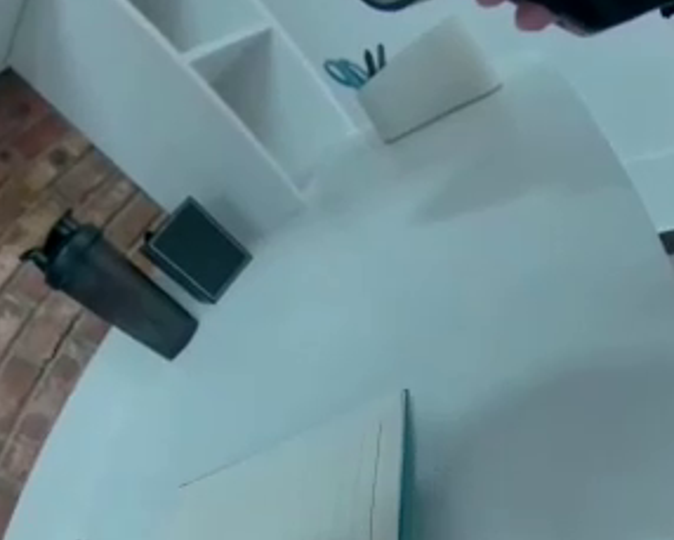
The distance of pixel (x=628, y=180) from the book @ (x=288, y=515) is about 27.0cm.
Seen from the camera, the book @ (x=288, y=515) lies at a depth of 13.9cm.
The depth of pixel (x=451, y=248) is 23.9cm.
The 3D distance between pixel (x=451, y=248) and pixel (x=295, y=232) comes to 27.2cm.
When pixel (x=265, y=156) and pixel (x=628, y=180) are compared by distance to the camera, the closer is pixel (x=628, y=180).
